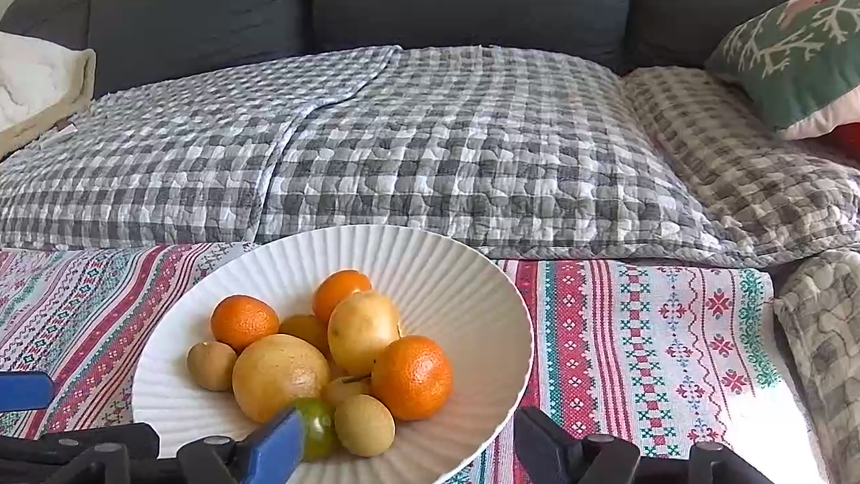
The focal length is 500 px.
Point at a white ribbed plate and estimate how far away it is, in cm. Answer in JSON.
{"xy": [451, 296], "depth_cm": 28.4}
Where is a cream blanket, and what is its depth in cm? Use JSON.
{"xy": [5, 103], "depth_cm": 83.3}
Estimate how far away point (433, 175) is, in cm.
36.8
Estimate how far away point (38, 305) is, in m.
0.368
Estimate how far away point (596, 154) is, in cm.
36.1
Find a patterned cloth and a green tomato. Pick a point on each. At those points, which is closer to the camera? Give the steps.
Patterned cloth: at (663, 360), depth ≈ 25.5 cm
Green tomato: at (317, 414), depth ≈ 21.0 cm
Comparison: 21.0 < 25.5
Closer to the camera: green tomato
